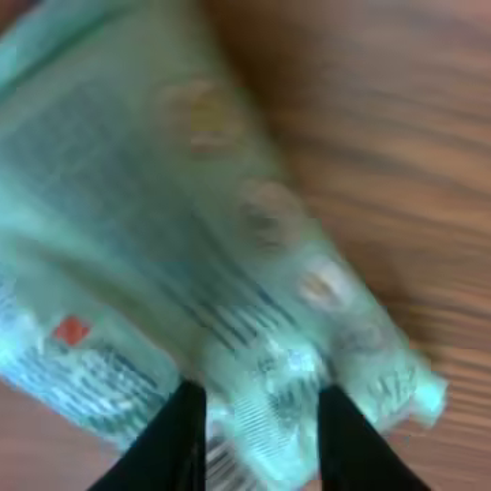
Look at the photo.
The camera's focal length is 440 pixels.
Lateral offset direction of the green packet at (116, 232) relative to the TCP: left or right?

left

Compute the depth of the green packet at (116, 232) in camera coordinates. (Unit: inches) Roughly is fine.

3

